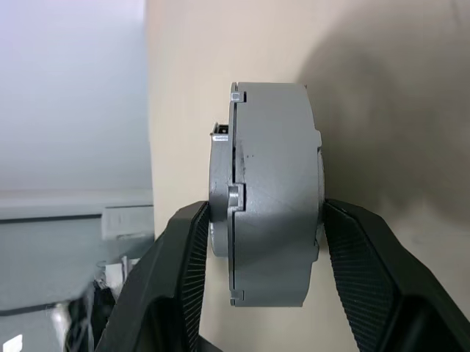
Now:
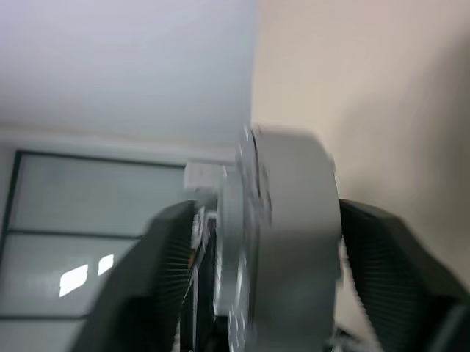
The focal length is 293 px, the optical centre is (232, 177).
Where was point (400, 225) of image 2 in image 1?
on the gripper
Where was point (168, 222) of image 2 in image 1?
on the gripper
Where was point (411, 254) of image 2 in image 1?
on the gripper
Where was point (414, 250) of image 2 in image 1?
on the gripper
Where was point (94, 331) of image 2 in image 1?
on the gripper
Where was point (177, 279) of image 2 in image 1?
on the gripper
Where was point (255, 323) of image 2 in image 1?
on the gripper
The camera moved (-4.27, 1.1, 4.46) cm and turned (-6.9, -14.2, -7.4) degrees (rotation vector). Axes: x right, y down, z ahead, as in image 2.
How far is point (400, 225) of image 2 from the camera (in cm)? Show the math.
Match in image 1: it moves with the camera, so can't triangulate
Depth ≈ 7.8 cm
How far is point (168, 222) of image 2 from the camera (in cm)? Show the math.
Match in image 1: it moves with the camera, so can't triangulate
Depth ≈ 8.0 cm
